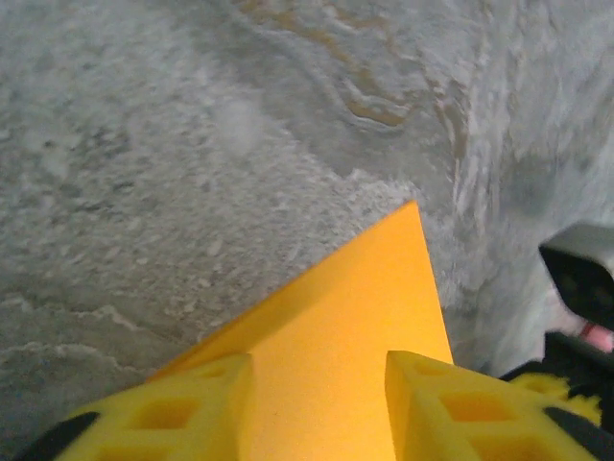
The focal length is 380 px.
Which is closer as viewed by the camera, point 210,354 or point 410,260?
point 210,354

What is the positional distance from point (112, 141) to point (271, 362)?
6.5 cm

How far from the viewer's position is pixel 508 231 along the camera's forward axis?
0.195 metres

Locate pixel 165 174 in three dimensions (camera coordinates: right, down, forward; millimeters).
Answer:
(-29, -11, 73)

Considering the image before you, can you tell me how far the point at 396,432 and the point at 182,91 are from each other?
8.5 centimetres

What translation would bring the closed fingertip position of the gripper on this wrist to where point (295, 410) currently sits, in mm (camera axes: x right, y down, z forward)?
(-6, 16, 14)

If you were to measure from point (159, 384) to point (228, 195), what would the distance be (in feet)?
0.134

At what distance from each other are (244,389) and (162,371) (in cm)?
1.8

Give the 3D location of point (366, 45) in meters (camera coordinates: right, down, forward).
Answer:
(0.015, -0.051, 0.103)

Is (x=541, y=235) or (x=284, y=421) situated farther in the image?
(x=541, y=235)

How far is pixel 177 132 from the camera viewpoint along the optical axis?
0.073m

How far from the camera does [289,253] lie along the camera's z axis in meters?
0.098

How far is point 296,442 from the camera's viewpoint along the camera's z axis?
0.109m

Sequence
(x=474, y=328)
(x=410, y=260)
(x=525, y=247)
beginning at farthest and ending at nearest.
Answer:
(x=525, y=247), (x=474, y=328), (x=410, y=260)

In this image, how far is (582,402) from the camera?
0.505ft

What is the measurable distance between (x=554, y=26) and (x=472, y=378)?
198 mm

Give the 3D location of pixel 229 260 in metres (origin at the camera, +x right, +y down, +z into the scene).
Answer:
(-0.019, 0.007, 0.086)

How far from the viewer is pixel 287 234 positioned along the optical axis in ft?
0.316

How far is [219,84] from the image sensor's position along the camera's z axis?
7.7 centimetres

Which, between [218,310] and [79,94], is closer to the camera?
[79,94]

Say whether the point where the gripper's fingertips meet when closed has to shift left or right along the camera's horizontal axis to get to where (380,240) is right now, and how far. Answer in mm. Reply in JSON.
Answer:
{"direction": "right", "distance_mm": 21}

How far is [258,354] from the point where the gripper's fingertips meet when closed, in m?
0.015

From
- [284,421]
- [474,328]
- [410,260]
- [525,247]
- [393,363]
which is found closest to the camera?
[393,363]

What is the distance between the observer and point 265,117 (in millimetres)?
86

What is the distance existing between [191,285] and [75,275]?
0.88 inches

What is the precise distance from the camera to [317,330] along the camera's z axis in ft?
0.355

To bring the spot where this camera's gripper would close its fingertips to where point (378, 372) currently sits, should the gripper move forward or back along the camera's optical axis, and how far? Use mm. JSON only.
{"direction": "forward", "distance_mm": 40}
